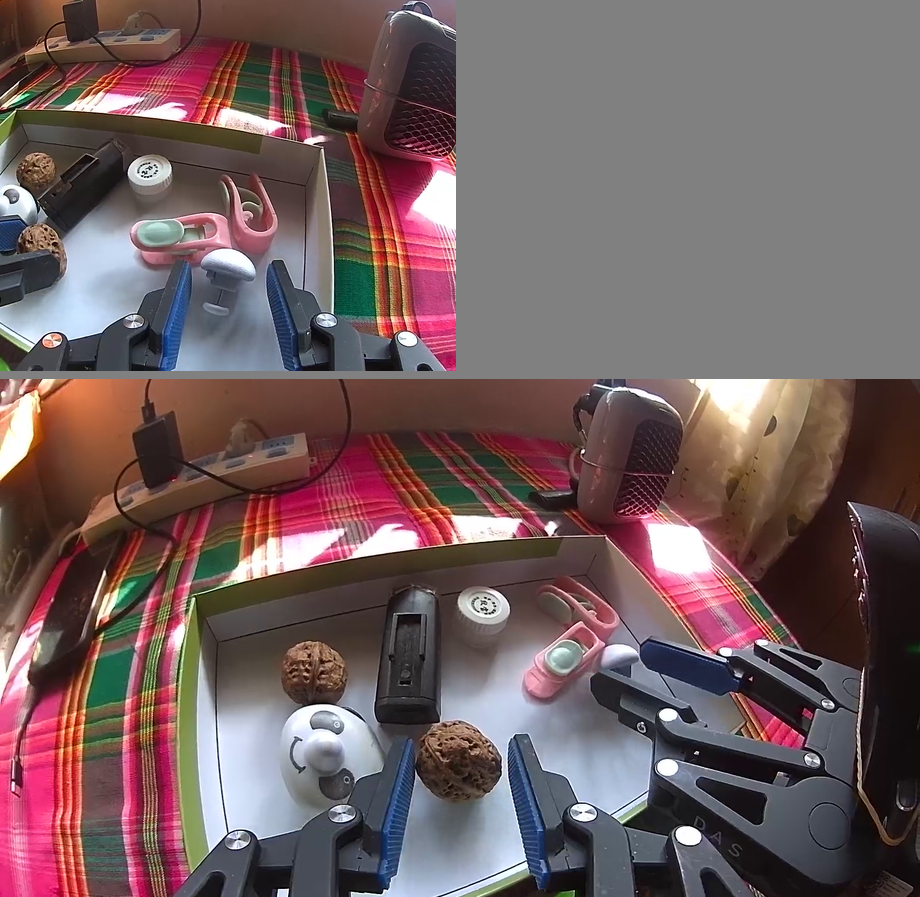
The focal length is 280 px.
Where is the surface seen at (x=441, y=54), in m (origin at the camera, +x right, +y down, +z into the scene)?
(0.162, -0.103, 0.144)

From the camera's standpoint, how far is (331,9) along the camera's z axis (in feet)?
1.107

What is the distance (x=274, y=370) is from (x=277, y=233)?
0.254 ft

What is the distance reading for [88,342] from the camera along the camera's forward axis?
2.69 inches

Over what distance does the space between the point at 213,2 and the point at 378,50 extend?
0.299 metres

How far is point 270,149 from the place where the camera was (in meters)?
0.167

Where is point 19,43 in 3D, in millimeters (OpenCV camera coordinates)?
(-447, -313, 407)

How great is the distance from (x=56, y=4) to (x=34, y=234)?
0.521m

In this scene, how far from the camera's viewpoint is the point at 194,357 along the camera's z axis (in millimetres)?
108

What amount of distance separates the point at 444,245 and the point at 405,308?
0.074m

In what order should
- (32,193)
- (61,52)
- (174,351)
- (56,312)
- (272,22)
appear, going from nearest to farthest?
(174,351)
(56,312)
(32,193)
(61,52)
(272,22)

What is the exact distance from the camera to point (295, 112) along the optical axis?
0.260 meters

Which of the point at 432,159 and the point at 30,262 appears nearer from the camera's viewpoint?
the point at 30,262

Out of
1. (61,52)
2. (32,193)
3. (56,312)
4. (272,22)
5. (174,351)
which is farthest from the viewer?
(272,22)

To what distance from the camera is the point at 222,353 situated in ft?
0.361

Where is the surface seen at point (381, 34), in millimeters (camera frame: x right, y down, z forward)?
(124, -124, 173)

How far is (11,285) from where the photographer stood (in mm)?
77

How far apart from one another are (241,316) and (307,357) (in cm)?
6.2

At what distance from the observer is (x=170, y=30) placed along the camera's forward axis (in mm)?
350

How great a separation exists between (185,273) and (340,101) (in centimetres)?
27.2

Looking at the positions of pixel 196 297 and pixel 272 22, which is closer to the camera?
pixel 196 297

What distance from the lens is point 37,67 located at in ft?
1.011

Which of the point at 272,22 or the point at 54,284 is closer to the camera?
the point at 54,284
